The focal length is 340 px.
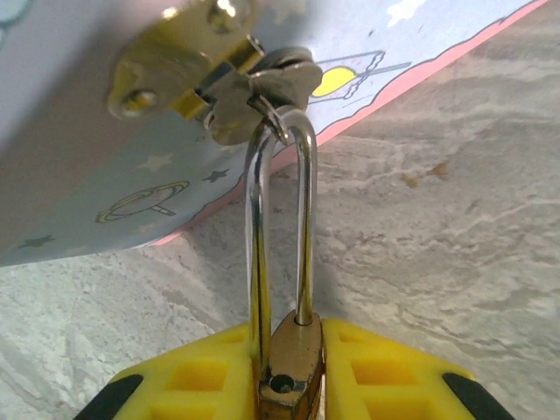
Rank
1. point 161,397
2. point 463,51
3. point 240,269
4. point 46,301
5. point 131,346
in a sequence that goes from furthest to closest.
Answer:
point 46,301
point 131,346
point 240,269
point 463,51
point 161,397

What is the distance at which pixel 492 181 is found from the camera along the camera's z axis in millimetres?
81

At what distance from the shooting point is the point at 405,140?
9.0 cm

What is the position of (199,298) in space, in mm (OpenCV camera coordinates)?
(-30, 32, 123)

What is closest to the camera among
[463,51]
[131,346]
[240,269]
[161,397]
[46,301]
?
[161,397]

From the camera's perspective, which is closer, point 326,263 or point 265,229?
point 265,229

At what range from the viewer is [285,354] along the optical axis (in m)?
0.075

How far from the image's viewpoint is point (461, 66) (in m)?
0.084

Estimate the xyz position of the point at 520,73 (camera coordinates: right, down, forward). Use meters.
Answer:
(0.054, -0.032, 0.078)

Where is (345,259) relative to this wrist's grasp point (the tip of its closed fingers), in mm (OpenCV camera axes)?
(16, -21, 5)

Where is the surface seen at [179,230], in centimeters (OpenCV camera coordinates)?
(-3.6, 0.7, 12.0)

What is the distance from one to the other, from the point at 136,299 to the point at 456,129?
127 mm

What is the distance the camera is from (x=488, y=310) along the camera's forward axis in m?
0.082

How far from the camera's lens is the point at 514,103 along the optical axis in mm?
79

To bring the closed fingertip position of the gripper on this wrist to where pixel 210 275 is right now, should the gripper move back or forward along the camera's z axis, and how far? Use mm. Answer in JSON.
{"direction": "forward", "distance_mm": 27}

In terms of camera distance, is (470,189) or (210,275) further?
(210,275)

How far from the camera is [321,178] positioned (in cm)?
10.1

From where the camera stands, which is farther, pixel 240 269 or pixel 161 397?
pixel 240 269

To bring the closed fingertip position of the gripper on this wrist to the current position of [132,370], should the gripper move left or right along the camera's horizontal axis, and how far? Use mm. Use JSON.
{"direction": "left", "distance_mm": 30}

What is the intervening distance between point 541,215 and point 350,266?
0.047 m

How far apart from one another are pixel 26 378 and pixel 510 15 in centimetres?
24.5

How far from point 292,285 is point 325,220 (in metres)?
0.023

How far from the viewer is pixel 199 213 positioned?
0.111 metres

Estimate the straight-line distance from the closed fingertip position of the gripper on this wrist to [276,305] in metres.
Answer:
0.017

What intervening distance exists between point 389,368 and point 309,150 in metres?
0.048

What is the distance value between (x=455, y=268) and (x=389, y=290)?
0.058 ft

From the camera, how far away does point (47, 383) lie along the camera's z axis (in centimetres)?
16.7
